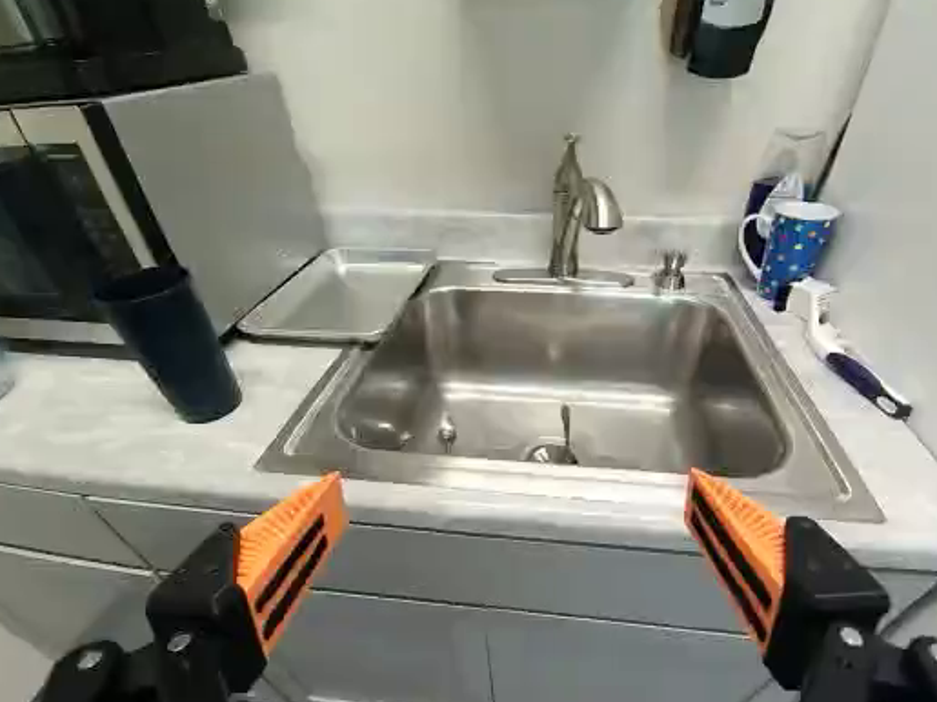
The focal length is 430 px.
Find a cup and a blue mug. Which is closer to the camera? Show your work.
Cup: at (153, 306), depth ≈ 39.3 cm
Blue mug: at (799, 230), depth ≈ 59.9 cm
Depths: 39.3 < 59.9
Closer: cup
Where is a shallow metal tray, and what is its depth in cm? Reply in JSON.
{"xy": [346, 297], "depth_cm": 71.5}
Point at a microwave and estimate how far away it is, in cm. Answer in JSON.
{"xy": [48, 200], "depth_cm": 44.3}
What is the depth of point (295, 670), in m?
0.675
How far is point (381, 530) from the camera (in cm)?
42.3
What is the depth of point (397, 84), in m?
0.689
